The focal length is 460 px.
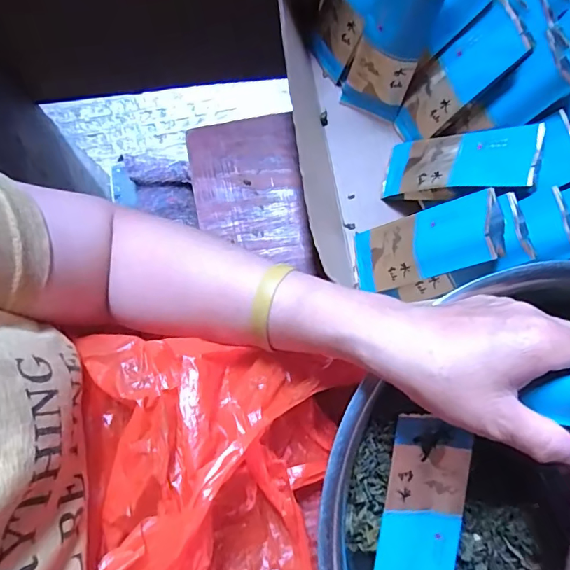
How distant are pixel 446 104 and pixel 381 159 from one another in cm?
7.3

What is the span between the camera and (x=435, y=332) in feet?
0.808

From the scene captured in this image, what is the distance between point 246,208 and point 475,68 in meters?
0.220

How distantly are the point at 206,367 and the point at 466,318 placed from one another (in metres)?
0.155

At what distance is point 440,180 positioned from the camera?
0.369 m

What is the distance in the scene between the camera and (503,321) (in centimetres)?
24.2

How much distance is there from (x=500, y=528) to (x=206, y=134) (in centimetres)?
39.6

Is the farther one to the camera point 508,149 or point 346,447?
point 508,149

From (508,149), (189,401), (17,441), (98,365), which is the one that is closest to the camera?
(17,441)

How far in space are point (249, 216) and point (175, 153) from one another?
75.8cm

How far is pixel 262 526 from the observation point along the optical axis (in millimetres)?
325

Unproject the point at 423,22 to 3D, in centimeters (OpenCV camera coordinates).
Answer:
(10.9, -20.8, 35.4)

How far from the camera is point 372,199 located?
0.416 metres

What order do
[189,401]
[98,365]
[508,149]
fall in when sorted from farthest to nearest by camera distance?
1. [508,149]
2. [98,365]
3. [189,401]

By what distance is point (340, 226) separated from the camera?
0.413 m

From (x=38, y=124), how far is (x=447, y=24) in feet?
1.958

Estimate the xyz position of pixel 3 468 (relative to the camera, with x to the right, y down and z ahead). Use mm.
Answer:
(-125, 81, 217)

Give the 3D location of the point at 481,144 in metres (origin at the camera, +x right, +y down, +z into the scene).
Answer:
(0.158, -0.113, 0.361)

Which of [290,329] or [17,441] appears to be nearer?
[17,441]

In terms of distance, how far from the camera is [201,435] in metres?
0.267

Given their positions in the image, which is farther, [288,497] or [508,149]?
[508,149]

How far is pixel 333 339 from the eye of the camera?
10.42 inches

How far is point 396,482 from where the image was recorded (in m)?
0.317
